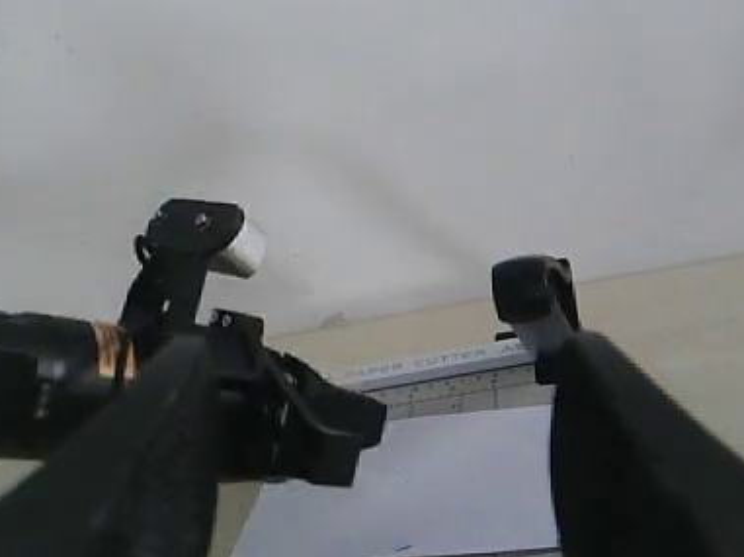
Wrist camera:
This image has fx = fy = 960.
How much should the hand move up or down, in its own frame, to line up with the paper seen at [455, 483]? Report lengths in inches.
11 down
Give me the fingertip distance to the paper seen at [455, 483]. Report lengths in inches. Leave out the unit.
16
